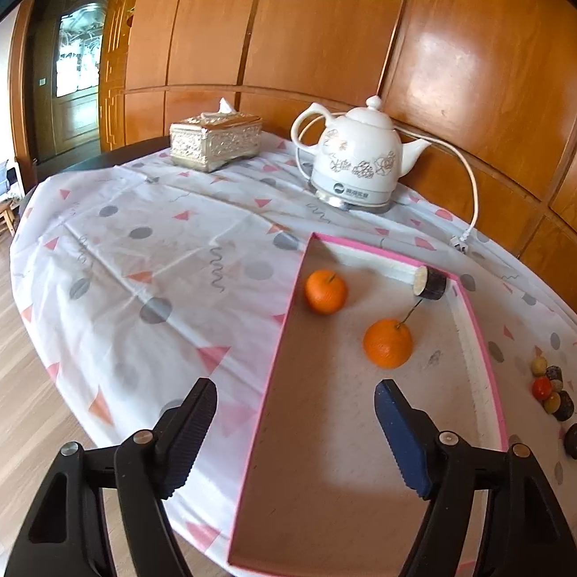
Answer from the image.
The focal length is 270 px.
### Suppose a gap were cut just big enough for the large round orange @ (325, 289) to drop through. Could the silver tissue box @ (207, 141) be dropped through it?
no

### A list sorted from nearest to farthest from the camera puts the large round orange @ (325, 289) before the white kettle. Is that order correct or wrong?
correct

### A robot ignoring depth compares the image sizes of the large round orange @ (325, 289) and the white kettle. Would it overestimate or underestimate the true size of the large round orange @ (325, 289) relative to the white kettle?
overestimate

